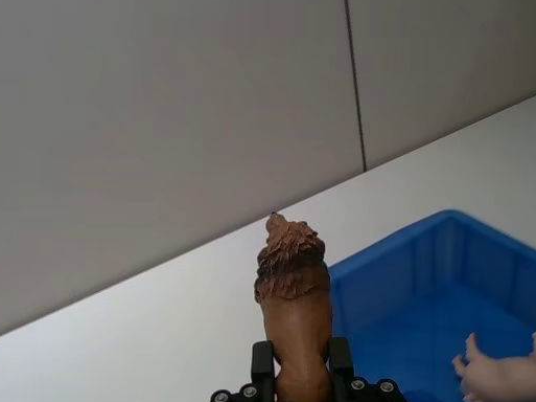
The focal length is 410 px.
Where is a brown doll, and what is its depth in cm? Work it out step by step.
Position in the image: (296, 317)
Edges: (264, 327), (331, 323)
Span in the image = sqrt((331 - 264)^2 + (327 - 323)^2) = 67 px
True span ≈ 2.9 cm
Distance = focal length * true span / span in the image = 410 * 2.9 / 67 = 17.7 cm
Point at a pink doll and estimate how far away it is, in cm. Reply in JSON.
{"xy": [529, 377], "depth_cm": 25.2}
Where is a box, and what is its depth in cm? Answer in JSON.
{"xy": [412, 247], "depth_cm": 33.4}
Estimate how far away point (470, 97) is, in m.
0.630
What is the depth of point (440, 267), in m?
0.362
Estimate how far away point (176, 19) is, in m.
0.399
